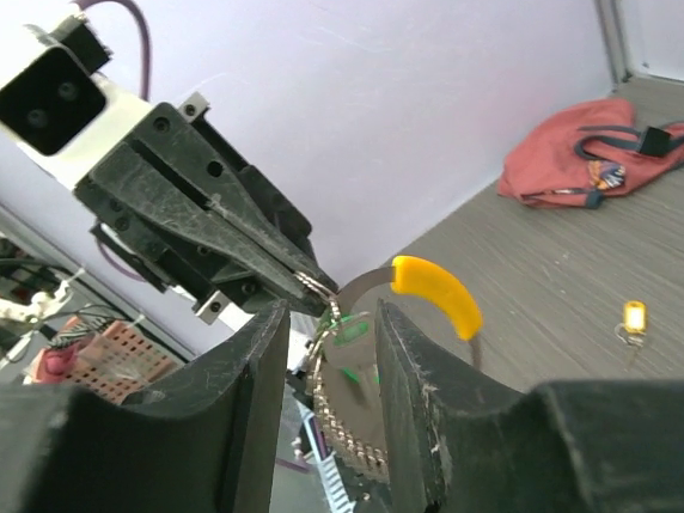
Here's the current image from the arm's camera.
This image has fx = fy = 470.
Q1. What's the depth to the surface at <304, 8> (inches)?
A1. 27.7 in

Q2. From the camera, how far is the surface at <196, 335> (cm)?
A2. 90.8 cm

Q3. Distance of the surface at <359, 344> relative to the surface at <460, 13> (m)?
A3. 0.757 m

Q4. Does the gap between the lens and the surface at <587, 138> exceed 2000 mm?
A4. no

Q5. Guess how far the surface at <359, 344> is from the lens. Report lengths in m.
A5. 0.189 m

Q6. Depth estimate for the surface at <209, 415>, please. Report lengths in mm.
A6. 60 mm

